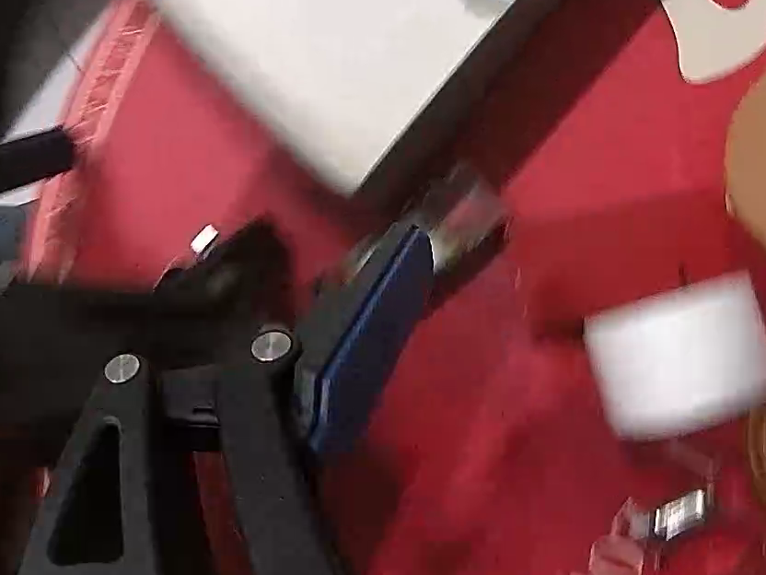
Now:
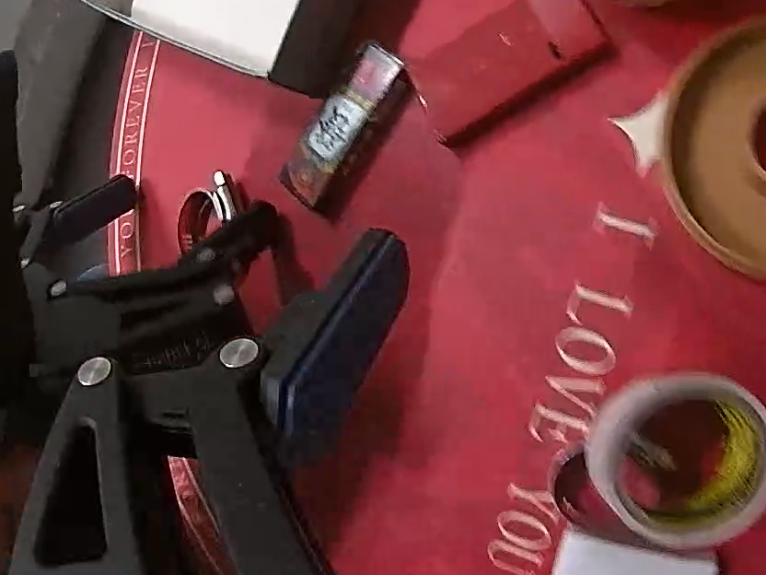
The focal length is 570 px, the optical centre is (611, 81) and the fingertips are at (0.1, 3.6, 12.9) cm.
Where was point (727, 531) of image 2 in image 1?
out of view
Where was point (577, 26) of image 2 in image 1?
[710, 255]
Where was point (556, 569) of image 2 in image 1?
out of view
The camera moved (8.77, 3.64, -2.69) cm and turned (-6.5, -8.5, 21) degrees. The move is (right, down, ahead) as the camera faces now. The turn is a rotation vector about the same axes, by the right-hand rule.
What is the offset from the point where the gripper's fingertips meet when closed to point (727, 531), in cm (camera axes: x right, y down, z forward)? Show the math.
Same point in image 1: out of view, so can't triangulate
Estimated depth ≈ 12.8 cm
Right of the camera ≈ 3.5 cm
Down from the camera ≈ 13.4 cm
From the fingertips = (right, down, depth) - fingertips = (3.5, 13.4, 12.8) - (0.1, 3.6, 12.9) = (3.4, 9.8, -0.1) cm
Between the fingers? no
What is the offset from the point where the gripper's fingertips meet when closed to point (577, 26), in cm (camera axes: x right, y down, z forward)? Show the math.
Same point in image 1: (710, 255)
Lens distortion: small
Corrected for the turn = (710, 255) rotated by (6.5, 8.5, -21) degrees = (841, 131)
Shift in x = 841 - 577 = 264 px
Pixels from centre = 841 - 611 = 230 px
Depth = (focal length · move right - pixels from centre · move ahead) / shift = (570 · 8.77 - 230 · (-2.69)) / 264 = (4998.9 - (-618.7)) / 264 = 5617.6 / 264 = 21.3 cm
Right of the camera = (x - centre x) · depth / focal length = (577 - 611) · 21.3 / 570 = -1.3 cm
Down from the camera = (y - centre y) · depth / focal length = (26 - 81) · 21.3 / 570 = -2.1 cm
From the fingertips = (right, down, depth) - fingertips = (-1.3, -2.1, 21.3) - (0.1, 3.6, 12.9) = (-1.4, -5.7, 8.4) cm
Between the fingers? no
